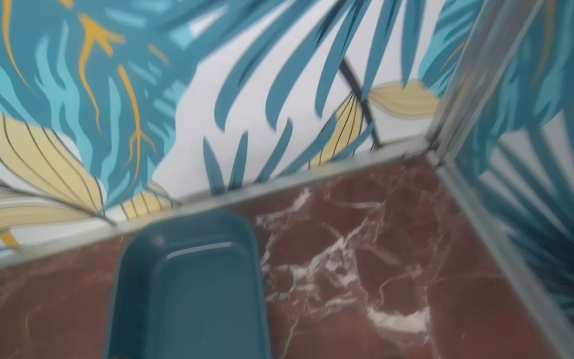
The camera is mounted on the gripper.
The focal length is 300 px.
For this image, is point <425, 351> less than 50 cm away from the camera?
yes
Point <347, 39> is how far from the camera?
From the lens, point <347, 39> is about 34.4 cm away.
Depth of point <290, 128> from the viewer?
The distance between the lens and point <290, 128> is 41.0 cm.
